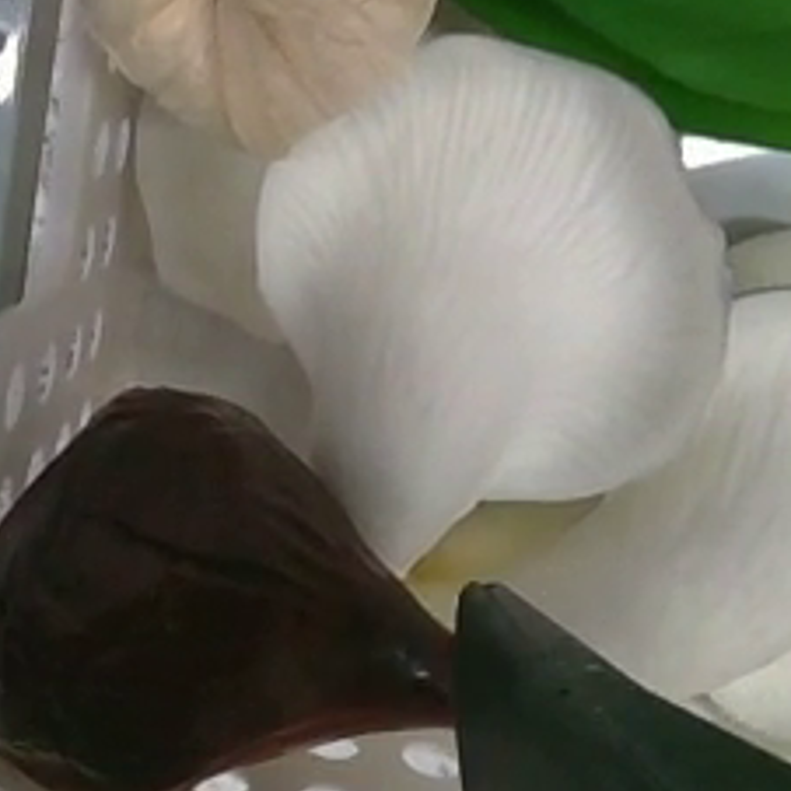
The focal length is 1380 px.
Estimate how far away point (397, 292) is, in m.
0.173
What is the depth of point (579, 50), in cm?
18.2
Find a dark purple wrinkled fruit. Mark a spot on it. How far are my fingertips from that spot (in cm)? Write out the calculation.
Where the fingertips would meet: pixel (157, 617), depth ≈ 14.9 cm
Dark purple wrinkled fruit: pixel (180, 617), depth ≈ 14.8 cm
Ahead = object depth - fingertip depth = 14.8 - 14.9 = -0.1 cm
Right of the fingertips ≈ 0.3 cm
Down from the fingertips ≈ 0.0 cm
Straight-line distance = sqrt(ahead^2 + right^2 + down^2) = sqrt((-0.1)^2 + 0.3^2 + 0.0^2) = 0.3 cm
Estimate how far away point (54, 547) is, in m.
0.150
